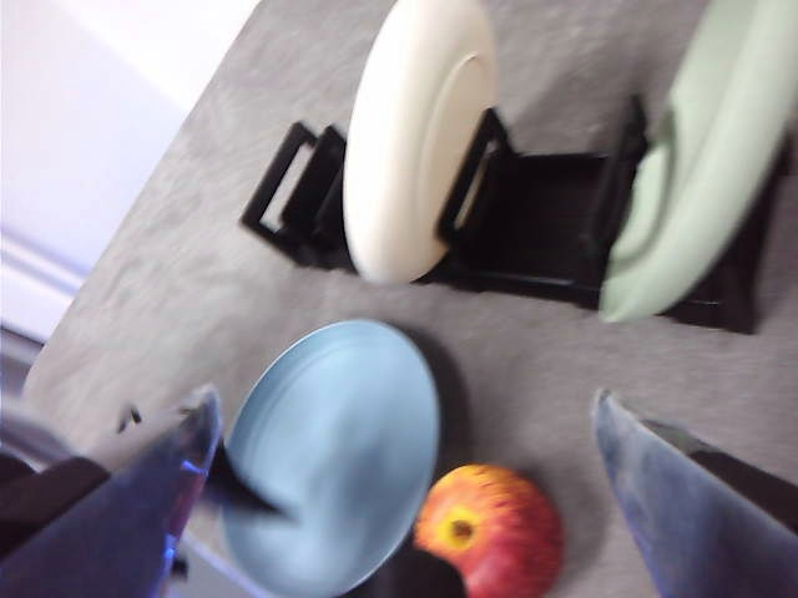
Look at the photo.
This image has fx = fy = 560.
| the green plate at (698, 163) gripper-relative location | Right by 0.101 m, up by 0.045 m, forward by 0.085 m. |
| planar TCP move to the cream-white plate at (412, 138) | Right by 0.002 m, up by 0.043 m. |
| the apple at (493, 525) offset above or below gripper aim (wrist camera) | Down by 0.128 m. |
| sideways alignment to the rack at (549, 238) | Right by 0.101 m. |
| fingertips to the cream-white plate at (412, 138) along approach axis | 0.192 m. |
